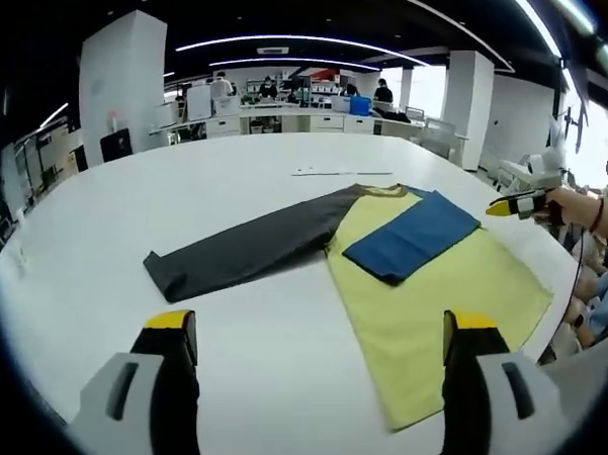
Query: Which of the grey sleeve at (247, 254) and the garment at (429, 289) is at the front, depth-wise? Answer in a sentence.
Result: The garment is closer to the camera.
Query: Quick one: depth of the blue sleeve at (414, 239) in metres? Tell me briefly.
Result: Around 0.306 metres.
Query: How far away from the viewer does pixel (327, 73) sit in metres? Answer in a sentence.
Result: It's 5.613 metres away.
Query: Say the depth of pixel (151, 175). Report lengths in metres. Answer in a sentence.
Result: The depth is 0.557 metres.
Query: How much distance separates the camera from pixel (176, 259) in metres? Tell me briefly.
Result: 0.264 metres from the camera.
